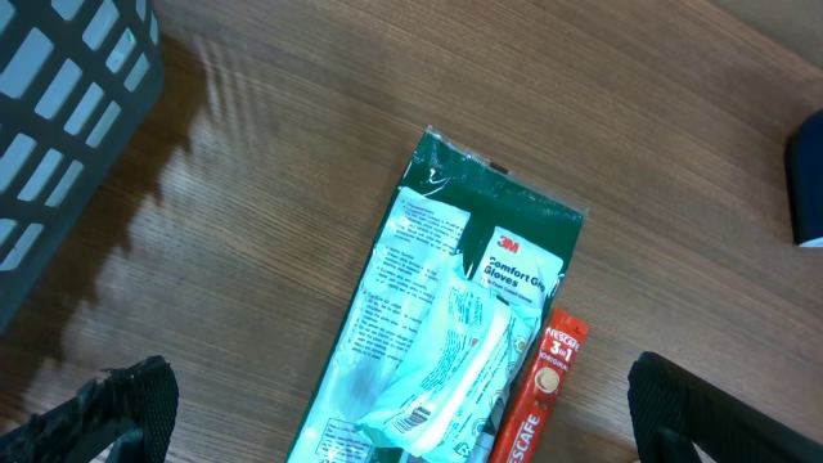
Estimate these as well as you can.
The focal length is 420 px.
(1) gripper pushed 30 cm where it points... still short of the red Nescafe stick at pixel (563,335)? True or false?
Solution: False
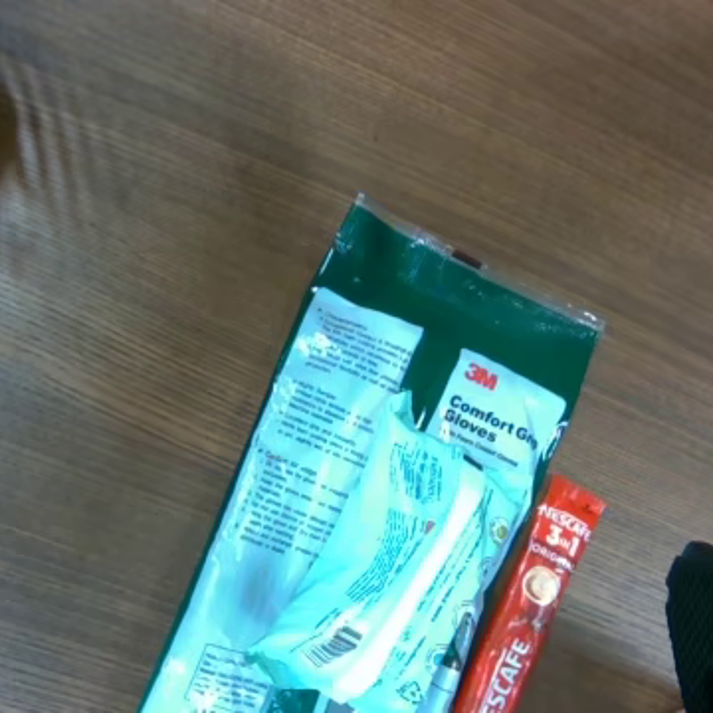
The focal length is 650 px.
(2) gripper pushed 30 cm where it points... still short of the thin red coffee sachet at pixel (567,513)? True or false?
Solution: False
